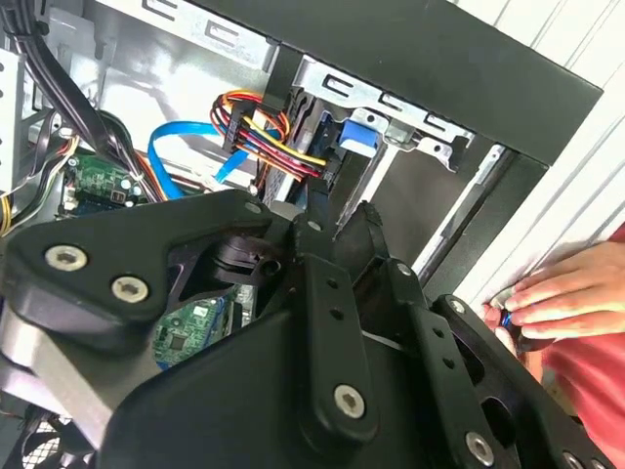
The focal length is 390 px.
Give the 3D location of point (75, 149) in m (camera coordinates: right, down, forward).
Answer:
(-0.192, -0.068, 0.313)

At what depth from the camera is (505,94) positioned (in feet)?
0.515

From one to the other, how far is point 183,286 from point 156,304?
1.10 inches

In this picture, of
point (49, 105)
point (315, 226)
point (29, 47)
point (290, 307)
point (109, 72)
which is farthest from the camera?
point (109, 72)

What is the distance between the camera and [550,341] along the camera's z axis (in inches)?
17.24

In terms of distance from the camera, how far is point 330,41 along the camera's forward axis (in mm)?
143

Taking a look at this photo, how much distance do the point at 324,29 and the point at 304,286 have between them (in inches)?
3.99

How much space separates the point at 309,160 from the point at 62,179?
0.254 m

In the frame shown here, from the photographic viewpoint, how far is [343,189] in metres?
0.195

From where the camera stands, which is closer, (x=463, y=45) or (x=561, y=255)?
(x=463, y=45)

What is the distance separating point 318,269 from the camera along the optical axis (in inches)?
3.69

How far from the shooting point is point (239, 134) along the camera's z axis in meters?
0.183

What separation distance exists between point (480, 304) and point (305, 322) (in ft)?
1.480

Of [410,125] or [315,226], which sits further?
[410,125]

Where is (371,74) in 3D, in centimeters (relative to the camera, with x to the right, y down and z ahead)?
(2.4, -6.1, 14.9)

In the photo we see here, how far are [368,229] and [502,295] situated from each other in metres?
0.390

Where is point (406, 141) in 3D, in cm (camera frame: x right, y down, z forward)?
(4.5, -4.3, 18.2)

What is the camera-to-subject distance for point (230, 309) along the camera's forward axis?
0.371 m

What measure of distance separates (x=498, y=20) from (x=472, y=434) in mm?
339

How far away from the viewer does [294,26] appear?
0.139 metres

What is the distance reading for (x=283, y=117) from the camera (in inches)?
9.07

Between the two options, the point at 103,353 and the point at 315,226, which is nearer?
the point at 103,353

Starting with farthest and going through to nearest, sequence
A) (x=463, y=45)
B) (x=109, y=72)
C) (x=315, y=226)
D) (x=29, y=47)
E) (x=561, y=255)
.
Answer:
(x=561, y=255) → (x=109, y=72) → (x=29, y=47) → (x=463, y=45) → (x=315, y=226)
